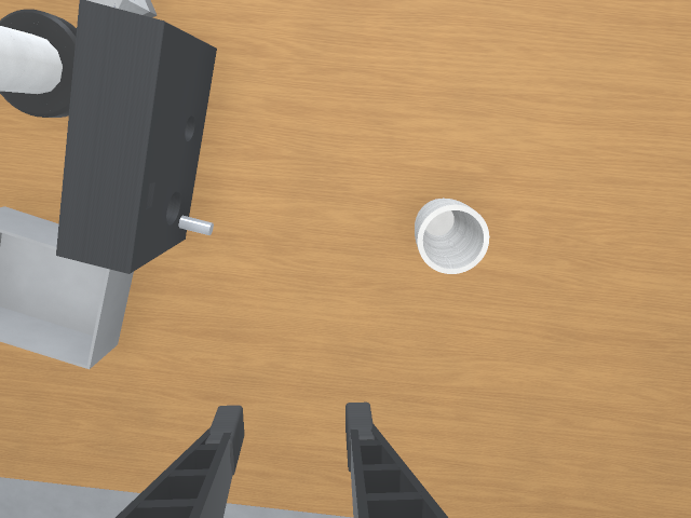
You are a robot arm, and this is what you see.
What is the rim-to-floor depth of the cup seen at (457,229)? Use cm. 8.4
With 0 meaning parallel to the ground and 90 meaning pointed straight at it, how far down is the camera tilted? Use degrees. 75
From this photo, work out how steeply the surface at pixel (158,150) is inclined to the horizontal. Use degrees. 90
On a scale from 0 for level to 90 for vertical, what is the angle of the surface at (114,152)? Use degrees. 0
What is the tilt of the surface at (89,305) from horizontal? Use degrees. 0
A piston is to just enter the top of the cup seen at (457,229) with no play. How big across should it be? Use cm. 4.8
